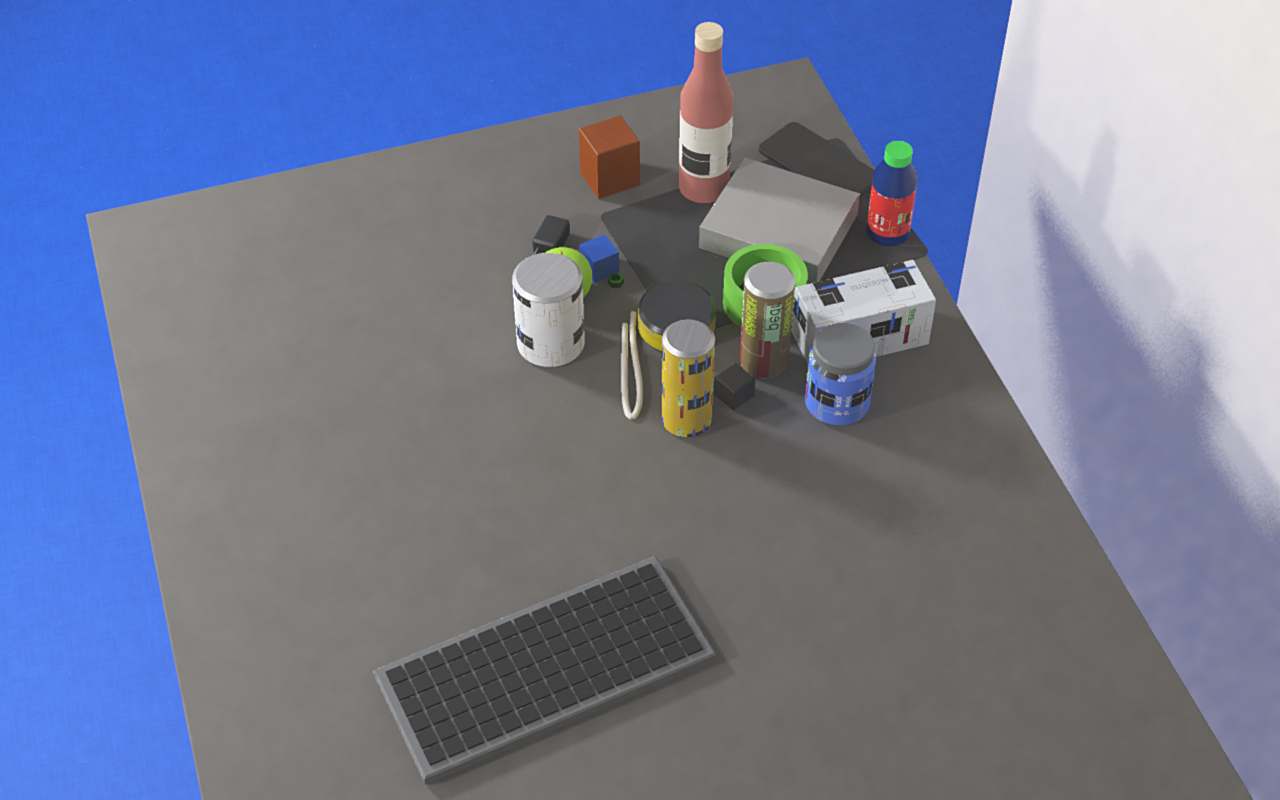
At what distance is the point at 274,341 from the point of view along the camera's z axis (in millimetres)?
2087

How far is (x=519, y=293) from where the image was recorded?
198.7cm

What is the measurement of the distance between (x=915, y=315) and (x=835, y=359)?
145 mm

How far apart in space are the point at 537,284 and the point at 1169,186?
29.76 inches

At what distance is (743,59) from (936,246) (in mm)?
619

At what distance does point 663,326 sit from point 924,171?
63.32 inches

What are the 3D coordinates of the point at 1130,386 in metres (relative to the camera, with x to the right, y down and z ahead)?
(0.624, -0.017, 2.402)

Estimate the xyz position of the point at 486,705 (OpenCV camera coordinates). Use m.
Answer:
(-0.144, 0.286, 1.766)

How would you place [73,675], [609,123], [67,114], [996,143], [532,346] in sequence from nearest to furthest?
[532,346] → [609,123] → [996,143] → [73,675] → [67,114]

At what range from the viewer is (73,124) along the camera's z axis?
362.7 centimetres

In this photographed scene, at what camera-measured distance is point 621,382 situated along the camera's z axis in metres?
2.043

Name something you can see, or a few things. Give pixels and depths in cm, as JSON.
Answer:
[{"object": "can", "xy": [673, 308], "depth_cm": 206.7}, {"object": "phone", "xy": [816, 158], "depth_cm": 226.3}]

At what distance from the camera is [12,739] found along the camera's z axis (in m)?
2.756

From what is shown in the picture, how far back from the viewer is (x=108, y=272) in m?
2.157

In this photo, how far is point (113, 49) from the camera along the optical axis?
3.772 m

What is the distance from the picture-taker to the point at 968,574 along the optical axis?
1.882 meters

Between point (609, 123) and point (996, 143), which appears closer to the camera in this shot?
point (609, 123)

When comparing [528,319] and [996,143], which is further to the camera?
[996,143]
